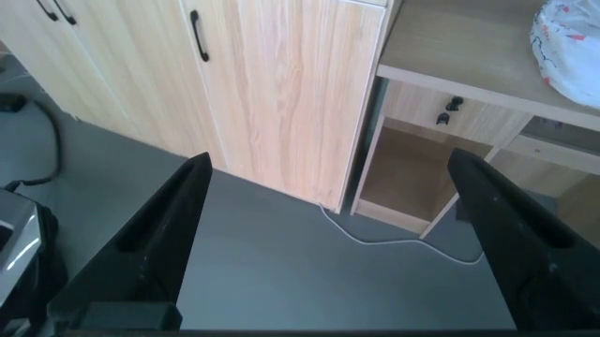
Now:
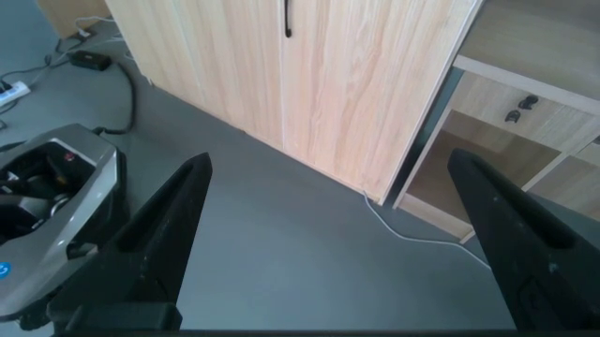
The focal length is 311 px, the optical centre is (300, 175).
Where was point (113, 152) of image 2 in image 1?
[33, 208]
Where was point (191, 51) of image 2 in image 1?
[109, 84]
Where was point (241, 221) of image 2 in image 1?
[195, 256]
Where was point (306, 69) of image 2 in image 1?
[232, 92]
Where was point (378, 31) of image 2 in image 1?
[295, 47]
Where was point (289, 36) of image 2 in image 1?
[206, 60]
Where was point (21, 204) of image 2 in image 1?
out of view
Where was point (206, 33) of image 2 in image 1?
[120, 63]
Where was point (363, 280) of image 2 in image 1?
[329, 295]
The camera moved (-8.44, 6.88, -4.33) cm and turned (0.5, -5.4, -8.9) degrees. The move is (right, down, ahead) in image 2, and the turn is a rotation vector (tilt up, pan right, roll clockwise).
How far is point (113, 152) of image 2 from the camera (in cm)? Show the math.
Match in image 1: (33, 208)
Lens distortion: small
Without the rotation = (33, 208) rotated by (-0.5, 5.4, 8.9) degrees = (78, 172)
Shift in x = 78 - 113 = -35 px
Pixels from centre = 78 - 300 = -222 px
Depth = (focal length × move right - pixels from centre × move ahead) / shift = (311 × (-8.44) - (-222) × (-4.33)) / (-35) = (-2624.84 - 961.26) / (-35) = -3586.1 / (-35) = 102.5 cm
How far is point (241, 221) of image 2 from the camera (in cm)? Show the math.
Match in image 1: (195, 256)
Lens distortion: small
Without the rotation = (195, 256) rotated by (-0.5, 5.4, 8.9) degrees = (215, 242)
Shift in x = 215 - 241 = -26 px
Pixels from centre = 215 - 300 = -85 px
Depth = (focal length × move right - pixels from centre × move ahead) / shift = (311 × (-8.44) - (-85) × (-4.33)) / (-26) = (-2624.84 - 368.05) / (-26) = -2992.89 / (-26) = 115.1 cm
